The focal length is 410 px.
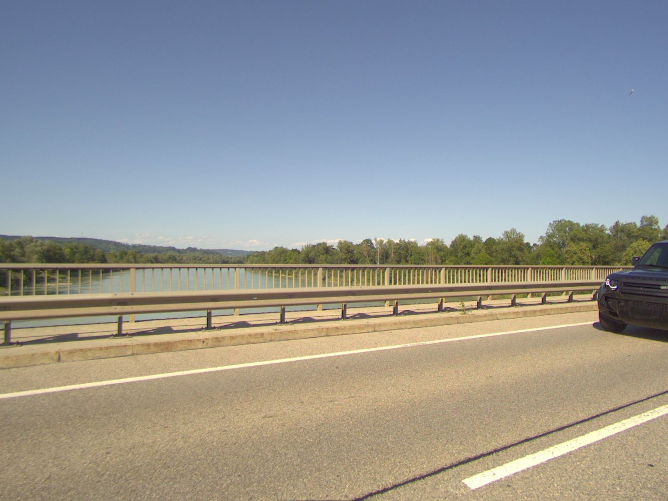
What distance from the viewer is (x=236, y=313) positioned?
7.97 meters

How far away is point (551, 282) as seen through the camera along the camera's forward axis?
11.3 meters

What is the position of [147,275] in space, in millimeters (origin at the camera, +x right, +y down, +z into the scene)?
(-3352, 435, 7351)

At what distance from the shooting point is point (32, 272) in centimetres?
640

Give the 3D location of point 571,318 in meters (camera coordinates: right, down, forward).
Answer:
(5.41, 1.49, 9.40)

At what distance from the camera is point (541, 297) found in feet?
38.1

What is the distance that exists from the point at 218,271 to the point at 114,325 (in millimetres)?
2042

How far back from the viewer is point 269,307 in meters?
8.68

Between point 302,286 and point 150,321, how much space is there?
2656mm

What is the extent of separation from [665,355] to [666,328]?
2.88 meters

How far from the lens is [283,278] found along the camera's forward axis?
8691 millimetres

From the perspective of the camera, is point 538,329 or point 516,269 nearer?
point 538,329

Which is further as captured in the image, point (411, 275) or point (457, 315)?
point (411, 275)

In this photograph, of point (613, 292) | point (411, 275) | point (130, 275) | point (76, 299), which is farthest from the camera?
point (411, 275)

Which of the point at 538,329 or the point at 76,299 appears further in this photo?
the point at 538,329

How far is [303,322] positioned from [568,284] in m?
8.49

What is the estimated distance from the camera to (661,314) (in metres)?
7.50

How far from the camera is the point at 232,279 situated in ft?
26.6

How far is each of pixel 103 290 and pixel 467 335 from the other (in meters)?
6.34

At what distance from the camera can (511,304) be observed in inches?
412

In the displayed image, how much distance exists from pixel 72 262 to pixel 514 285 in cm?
970

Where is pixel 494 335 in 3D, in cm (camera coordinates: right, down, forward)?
(286, 146, 733)

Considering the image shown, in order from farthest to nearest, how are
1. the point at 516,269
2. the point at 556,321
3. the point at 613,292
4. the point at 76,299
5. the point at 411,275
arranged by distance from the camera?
the point at 516,269
the point at 411,275
the point at 556,321
the point at 613,292
the point at 76,299
